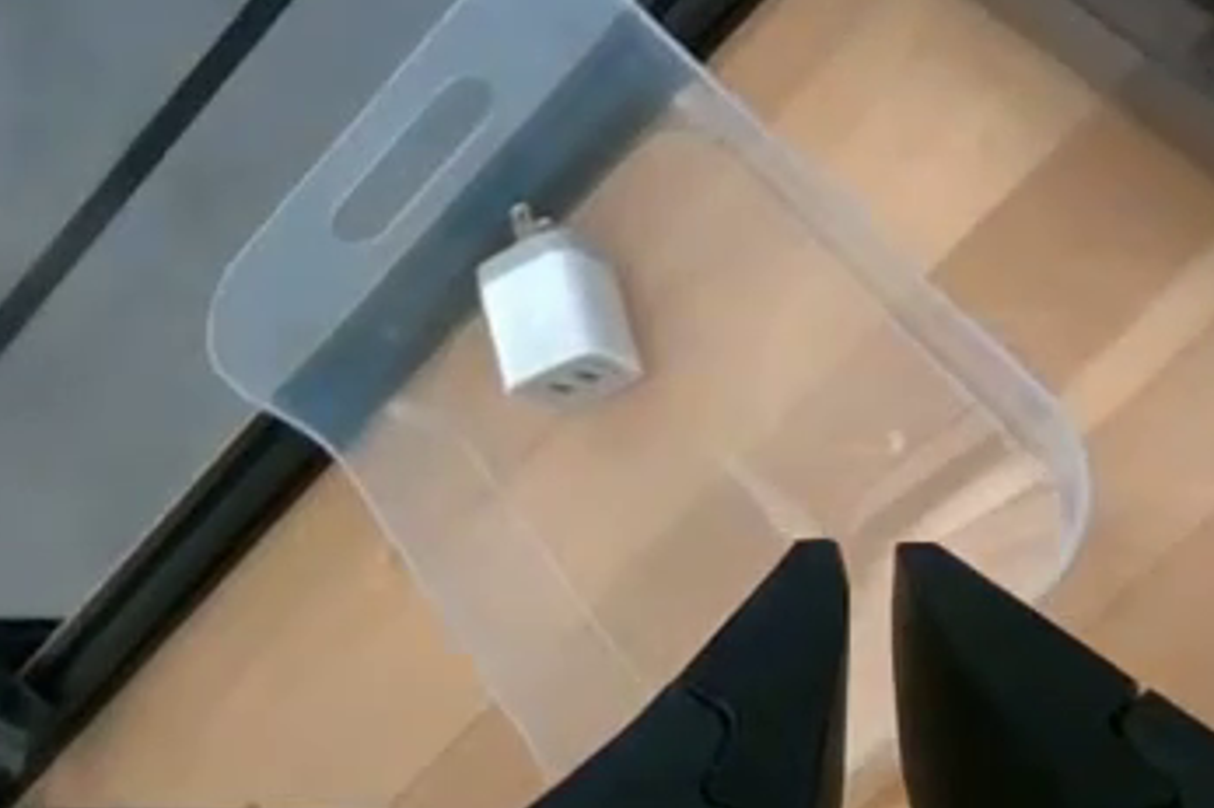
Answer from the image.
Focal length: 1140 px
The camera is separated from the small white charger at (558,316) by 0.299m.
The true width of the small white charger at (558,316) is 0.036m.
